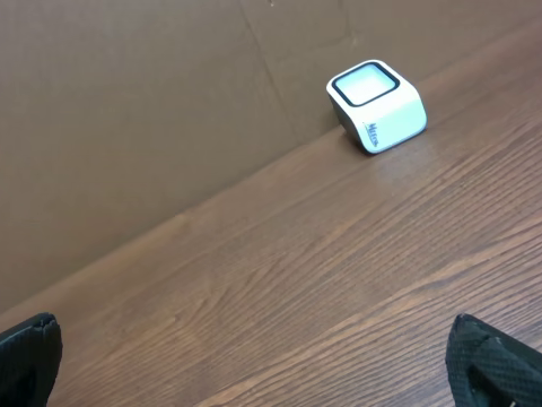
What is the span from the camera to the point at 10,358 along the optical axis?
0.245ft

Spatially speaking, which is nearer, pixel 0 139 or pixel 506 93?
pixel 506 93

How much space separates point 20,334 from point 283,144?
57.9 cm

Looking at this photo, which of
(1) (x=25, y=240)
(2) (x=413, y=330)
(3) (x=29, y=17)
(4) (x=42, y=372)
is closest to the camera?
(4) (x=42, y=372)

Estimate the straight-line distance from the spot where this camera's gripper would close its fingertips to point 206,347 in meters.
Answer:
0.27

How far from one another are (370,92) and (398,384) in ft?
1.23

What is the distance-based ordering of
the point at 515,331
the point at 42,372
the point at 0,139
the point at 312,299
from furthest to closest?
the point at 0,139
the point at 312,299
the point at 515,331
the point at 42,372

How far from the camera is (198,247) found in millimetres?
504

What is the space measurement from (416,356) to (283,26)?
494 millimetres

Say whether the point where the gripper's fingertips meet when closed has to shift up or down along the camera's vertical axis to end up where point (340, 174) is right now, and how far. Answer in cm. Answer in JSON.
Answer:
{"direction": "up", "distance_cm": 7.3}

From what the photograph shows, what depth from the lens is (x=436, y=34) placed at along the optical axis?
0.62 metres

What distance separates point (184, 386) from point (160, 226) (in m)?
0.35

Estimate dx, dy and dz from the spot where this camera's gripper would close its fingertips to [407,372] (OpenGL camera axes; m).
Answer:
(0.097, -0.078, -0.153)

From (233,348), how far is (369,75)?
406 mm

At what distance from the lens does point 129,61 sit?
53.3 cm

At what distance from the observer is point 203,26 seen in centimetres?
53.8

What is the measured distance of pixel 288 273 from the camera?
0.38 meters

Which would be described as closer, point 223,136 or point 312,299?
point 312,299

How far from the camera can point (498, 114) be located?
1.492 feet

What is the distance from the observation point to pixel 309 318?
320mm

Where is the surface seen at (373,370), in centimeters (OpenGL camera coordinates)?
(7.1, -11.6, -25.8)

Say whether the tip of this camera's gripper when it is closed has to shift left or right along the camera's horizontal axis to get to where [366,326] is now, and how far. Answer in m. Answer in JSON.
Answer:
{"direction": "right", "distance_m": 0.081}

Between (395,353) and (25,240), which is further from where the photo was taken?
(25,240)

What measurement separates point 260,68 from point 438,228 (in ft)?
1.23

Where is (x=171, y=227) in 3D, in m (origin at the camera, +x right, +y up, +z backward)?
(-0.166, -0.040, -0.597)

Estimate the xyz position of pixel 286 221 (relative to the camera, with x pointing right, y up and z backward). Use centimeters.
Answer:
(1.8, -2.2, -46.3)

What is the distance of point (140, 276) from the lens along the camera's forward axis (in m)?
0.51
